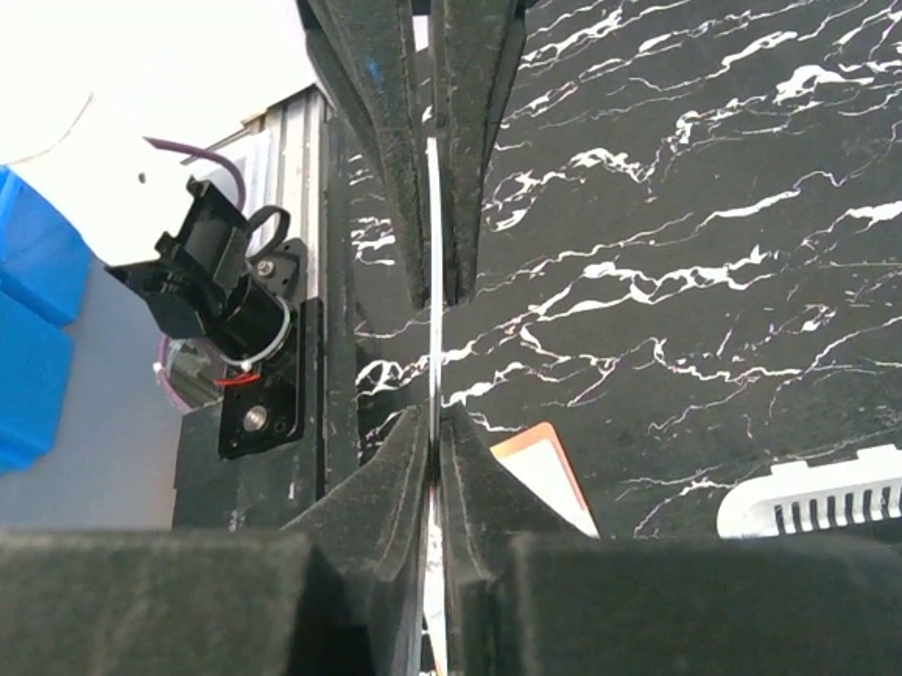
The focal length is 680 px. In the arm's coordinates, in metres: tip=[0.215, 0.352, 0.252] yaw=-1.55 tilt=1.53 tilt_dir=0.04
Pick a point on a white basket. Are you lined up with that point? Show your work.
White basket: pixel (888, 485)
Where the gripper would land, going straight down: (632, 643)
Error right in the image ≈ 0.124 m
Error up in the image ≈ 0.042 m
Image right, in the arm's axes = (cos(yaw), sin(yaw)) = (cos(-1.55), sin(-1.55)) = (0.021, -1.000)
Image up, in the arm's axes = (-sin(yaw), cos(yaw)) = (1.000, 0.021)
Move = error right × image right + error up × image up = 0.124 × (0.021, -1.000) + 0.042 × (1.000, 0.021) = (0.045, -0.123) m
Target = tip + move = (0.215, 0.352) + (0.045, -0.123) = (0.260, 0.229) m
Distance to move = √(0.045² + (-0.123)²) = 0.131 m
Lined up (within 0.02 m)? 0.131 ≥ 0.02, so no
